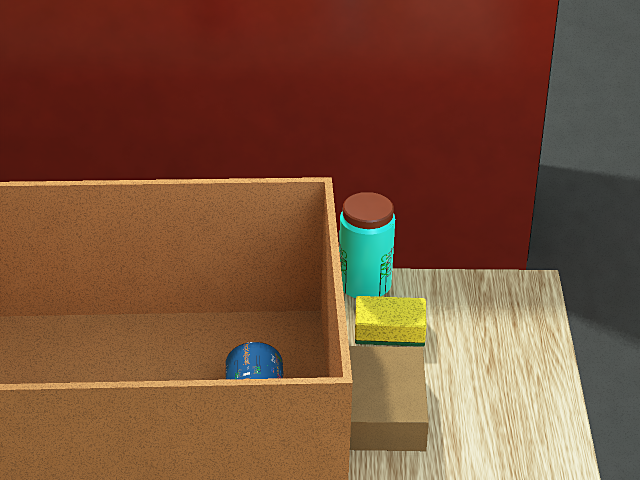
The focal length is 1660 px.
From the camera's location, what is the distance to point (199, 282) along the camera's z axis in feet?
7.370

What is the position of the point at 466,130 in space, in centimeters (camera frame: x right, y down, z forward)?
(22.9, -17.1, 259.8)

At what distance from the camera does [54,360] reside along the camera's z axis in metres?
2.194

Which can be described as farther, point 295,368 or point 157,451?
point 295,368

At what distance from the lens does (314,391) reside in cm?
185.1

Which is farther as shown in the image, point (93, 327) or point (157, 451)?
point (93, 327)

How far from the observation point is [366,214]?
88.15 inches

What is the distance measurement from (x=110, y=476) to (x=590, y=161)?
2067 mm

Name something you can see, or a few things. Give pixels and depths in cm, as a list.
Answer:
- box [388, 399]: 207.7 cm

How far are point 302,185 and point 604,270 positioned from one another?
141.1cm

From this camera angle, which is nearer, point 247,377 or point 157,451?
point 157,451

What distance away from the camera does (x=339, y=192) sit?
8.749 feet

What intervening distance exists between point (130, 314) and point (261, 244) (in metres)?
0.214

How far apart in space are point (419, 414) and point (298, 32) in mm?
700

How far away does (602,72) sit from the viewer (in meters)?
4.053

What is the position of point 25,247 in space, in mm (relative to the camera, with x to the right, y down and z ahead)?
(-390, 10, 2195)

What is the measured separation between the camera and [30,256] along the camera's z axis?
7.234ft

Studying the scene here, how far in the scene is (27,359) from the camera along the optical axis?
7.198 ft
